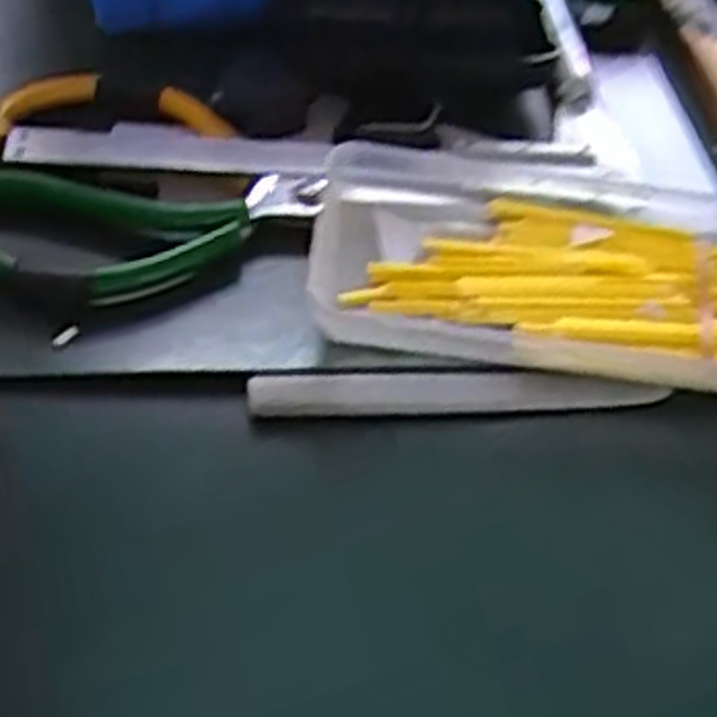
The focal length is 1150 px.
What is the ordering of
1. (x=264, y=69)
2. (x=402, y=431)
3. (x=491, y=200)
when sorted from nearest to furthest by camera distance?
1. (x=402, y=431)
2. (x=491, y=200)
3. (x=264, y=69)

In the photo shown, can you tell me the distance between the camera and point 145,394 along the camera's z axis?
35.3 cm

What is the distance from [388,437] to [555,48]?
0.636ft

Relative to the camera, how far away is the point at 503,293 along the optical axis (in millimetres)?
375

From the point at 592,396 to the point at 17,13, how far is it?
0.988 ft

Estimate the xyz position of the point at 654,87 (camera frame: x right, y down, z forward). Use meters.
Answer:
(0.128, -0.117, 0.490)

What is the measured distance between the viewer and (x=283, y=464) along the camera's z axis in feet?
1.13

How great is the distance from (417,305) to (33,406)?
122mm

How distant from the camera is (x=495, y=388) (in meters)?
0.36

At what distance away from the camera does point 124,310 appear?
37.3 centimetres

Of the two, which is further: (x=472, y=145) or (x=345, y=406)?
(x=472, y=145)

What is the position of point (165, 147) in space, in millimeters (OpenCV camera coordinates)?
(-70, -76, 408)

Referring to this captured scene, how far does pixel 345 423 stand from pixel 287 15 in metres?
0.19

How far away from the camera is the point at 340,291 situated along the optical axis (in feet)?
1.20

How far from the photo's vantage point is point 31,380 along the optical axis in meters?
0.35

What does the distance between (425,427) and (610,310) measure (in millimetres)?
72

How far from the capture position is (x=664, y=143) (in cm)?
49.6

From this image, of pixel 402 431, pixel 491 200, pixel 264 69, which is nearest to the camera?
pixel 402 431

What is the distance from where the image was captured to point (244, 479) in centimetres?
34.1

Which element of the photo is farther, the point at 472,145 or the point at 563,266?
the point at 472,145

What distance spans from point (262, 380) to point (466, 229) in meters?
0.09

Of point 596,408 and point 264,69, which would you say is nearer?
point 596,408

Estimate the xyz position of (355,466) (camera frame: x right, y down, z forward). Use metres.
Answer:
(-0.001, 0.032, 0.349)
